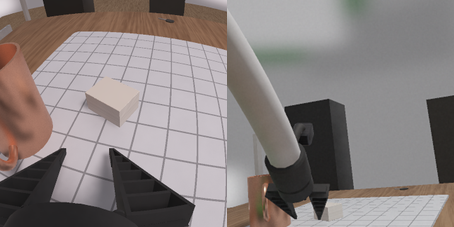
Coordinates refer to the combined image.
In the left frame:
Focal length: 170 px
- Need to know if point column 99, row 100 is further from the camera than the key at column 167, row 20.
1. No
2. Yes
- 1. No
- Distance from camera to point column 49, row 61 minus distance to point column 57, row 140: what is it?
1. 11.7 cm
2. 23.0 cm
- 1. 11.7 cm
- Looking at this photo, what's the depth of the block at column 113, row 100?
1. 30.9 cm
2. 6.8 cm
3. 11.3 cm
4. 18.7 cm
- 4. 18.7 cm
- How far does the camera sit from the mug at column 2, row 105?
1. 46.4 cm
2. 23.4 cm
3. 11.8 cm
4. 92.1 cm
- 3. 11.8 cm
- What depth would a depth sensor at the camera report for point column 108, row 156?
1. 9.2 cm
2. 17.4 cm
- 2. 17.4 cm
- Tell me the distance from the viewpoint to point column 131, row 96.
1. 19.0 cm
2. 30.2 cm
- 1. 19.0 cm
